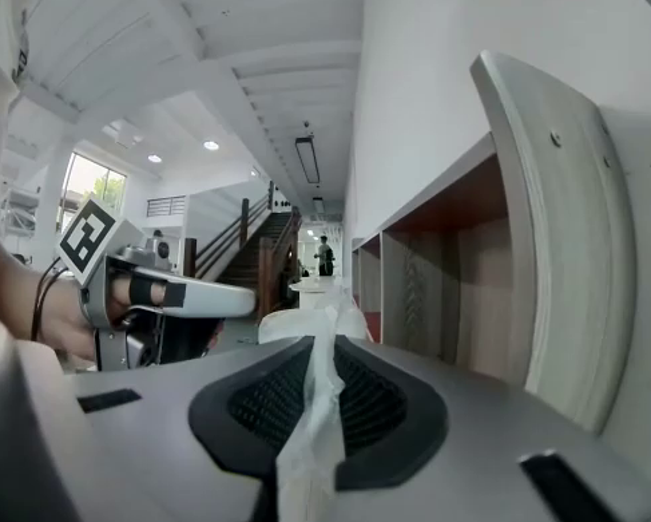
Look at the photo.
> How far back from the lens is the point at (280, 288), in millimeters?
3787 mm
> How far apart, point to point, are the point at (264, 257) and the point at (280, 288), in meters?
1.005 m
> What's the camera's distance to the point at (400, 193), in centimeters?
63.4 cm
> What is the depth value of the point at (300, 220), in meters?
5.484 m
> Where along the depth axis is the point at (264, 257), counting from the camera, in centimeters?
295.8 cm
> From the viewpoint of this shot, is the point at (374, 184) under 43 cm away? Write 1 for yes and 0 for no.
0
